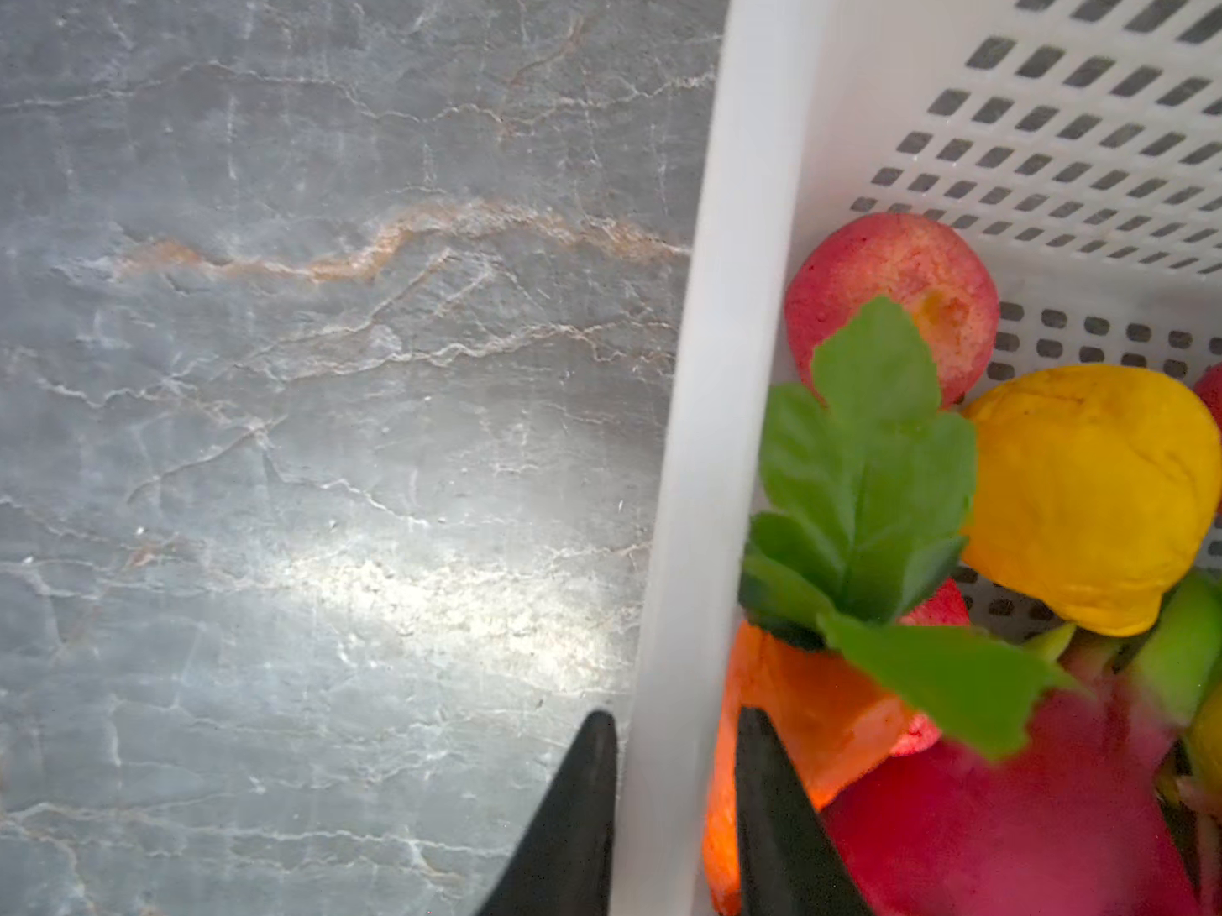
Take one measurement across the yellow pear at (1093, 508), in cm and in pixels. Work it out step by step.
Real size ≈ 7.1 cm
Endpoints: (1093, 364), (1093, 630)
Apparent size = 630 − 364 = 266 px
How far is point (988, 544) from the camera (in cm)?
15.0
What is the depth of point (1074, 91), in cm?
11.1
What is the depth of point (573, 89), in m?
0.18
